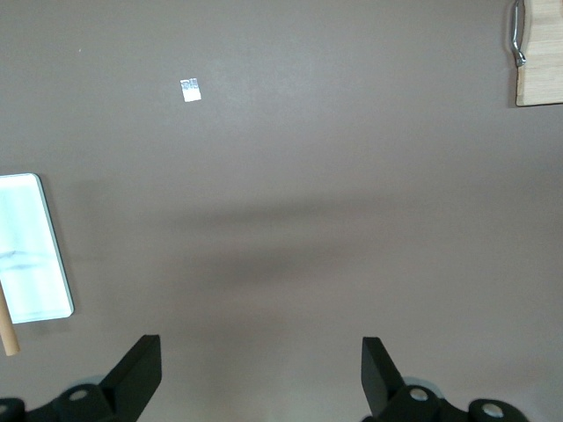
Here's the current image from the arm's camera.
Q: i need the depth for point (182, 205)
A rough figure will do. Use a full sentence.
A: In this image, the depth of point (182, 205) is roughly 21 inches.
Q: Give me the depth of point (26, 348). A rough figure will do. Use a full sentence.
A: In camera coordinates, point (26, 348) has a depth of 23 inches.
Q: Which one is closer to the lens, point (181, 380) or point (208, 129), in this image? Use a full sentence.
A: Of point (181, 380) and point (208, 129), nearest the camera position is point (208, 129).
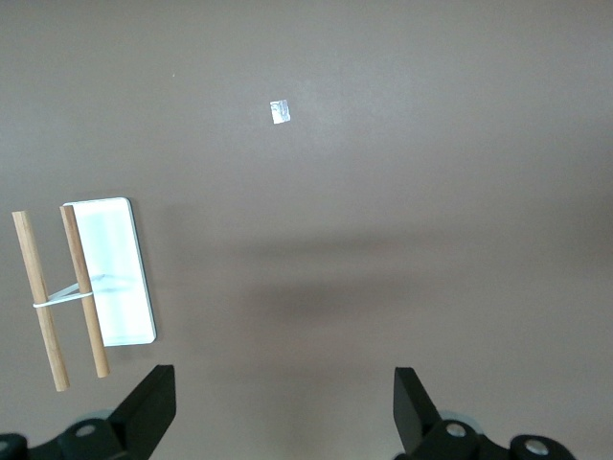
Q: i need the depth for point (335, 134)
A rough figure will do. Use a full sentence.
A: In this image, the depth of point (335, 134) is roughly 21 inches.
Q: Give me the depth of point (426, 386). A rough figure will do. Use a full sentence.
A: In camera coordinates, point (426, 386) has a depth of 24 inches.
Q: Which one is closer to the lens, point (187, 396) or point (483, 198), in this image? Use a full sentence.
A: Of point (187, 396) and point (483, 198), nearest the camera position is point (483, 198).
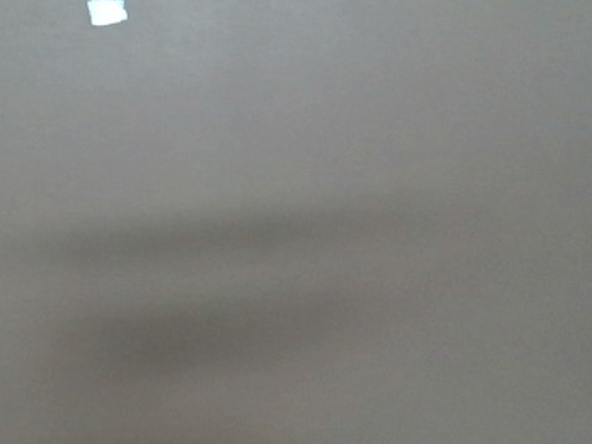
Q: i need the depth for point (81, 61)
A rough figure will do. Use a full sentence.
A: In this image, the depth of point (81, 61) is roughly 20 inches.
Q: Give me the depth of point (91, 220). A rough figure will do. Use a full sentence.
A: In camera coordinates, point (91, 220) has a depth of 21 inches.
